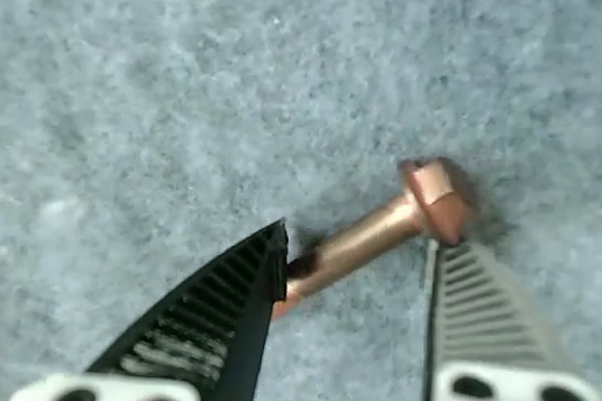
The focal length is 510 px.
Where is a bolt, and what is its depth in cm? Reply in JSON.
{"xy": [372, 233], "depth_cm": 11.3}
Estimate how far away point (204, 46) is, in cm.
10.8
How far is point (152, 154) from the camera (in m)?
0.119
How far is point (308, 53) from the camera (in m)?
0.107
